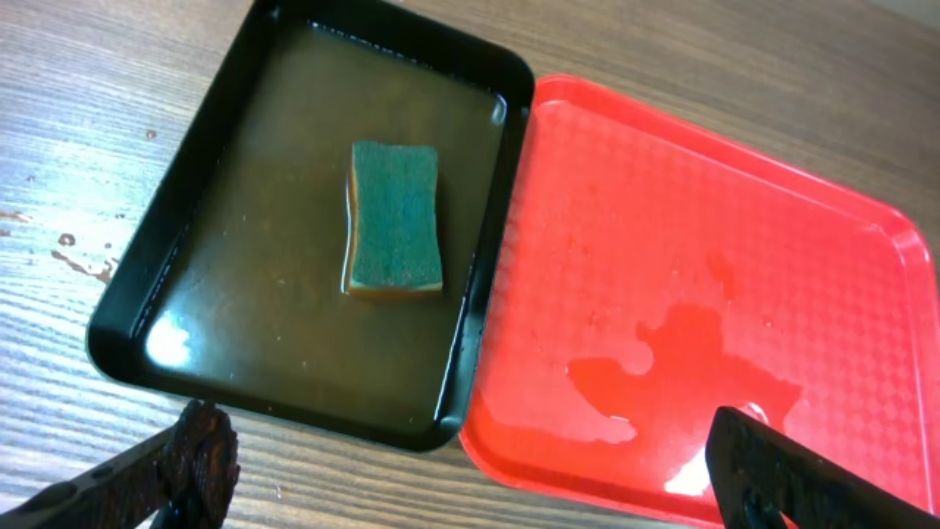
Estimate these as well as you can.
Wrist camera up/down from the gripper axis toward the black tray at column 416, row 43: Up.
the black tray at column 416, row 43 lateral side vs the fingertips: Left.
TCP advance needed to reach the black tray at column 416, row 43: 300 mm.
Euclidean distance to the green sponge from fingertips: 190 mm.
